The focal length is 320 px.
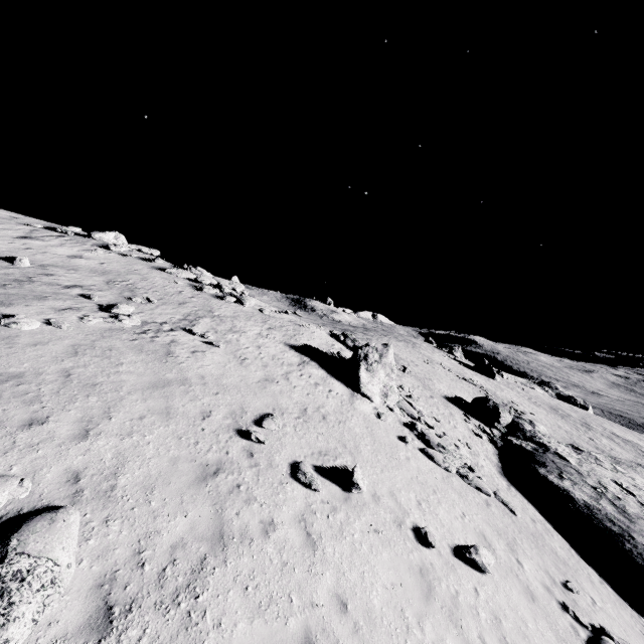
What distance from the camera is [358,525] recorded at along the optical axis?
866 cm

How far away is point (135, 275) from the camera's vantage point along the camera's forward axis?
20.1 meters

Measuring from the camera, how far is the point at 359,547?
7.96m

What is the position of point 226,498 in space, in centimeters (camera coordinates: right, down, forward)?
(-224, 417, 760)

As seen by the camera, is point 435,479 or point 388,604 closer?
point 388,604

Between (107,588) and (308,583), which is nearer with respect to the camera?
(107,588)

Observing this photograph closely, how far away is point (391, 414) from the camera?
57.3 feet

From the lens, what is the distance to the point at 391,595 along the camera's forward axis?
7117 millimetres

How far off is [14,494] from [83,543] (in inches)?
63.0

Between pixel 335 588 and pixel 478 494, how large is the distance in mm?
9995

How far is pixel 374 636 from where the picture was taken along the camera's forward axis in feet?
20.0

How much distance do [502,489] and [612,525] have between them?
4.63 m

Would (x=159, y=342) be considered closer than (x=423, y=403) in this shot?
Yes

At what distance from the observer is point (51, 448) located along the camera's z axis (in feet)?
23.1

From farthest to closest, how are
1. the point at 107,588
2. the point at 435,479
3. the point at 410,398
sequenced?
the point at 410,398
the point at 435,479
the point at 107,588

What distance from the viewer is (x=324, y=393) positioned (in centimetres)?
1555

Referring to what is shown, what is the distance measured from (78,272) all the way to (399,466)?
1911 cm

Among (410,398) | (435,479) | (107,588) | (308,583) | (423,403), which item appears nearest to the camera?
(107,588)

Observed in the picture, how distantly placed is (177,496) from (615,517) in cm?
1973

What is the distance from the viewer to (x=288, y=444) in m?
10.7

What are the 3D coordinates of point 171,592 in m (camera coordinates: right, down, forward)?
(-2.51, 4.51, 5.37)

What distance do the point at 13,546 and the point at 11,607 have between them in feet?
3.03

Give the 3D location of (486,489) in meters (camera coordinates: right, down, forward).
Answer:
(7.38, 7.52, 14.45)
